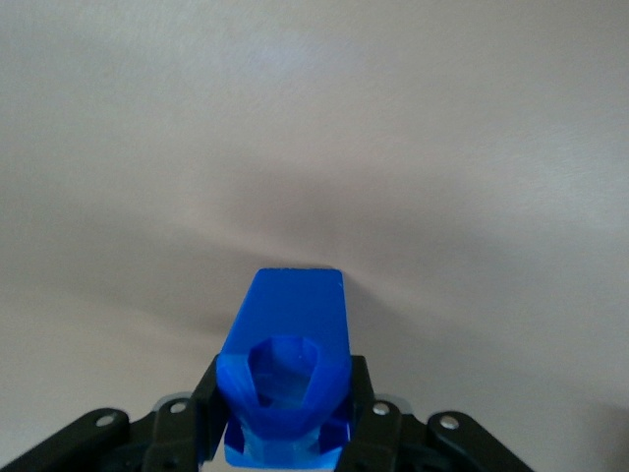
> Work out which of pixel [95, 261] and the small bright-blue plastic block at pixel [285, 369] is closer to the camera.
The small bright-blue plastic block at pixel [285, 369] is in front.
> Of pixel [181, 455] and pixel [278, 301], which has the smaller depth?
Pixel [181, 455] is closest.
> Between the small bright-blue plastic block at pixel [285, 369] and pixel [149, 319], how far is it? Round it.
Around 0.11 m.
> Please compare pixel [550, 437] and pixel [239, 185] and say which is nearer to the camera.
Pixel [239, 185], it seems.
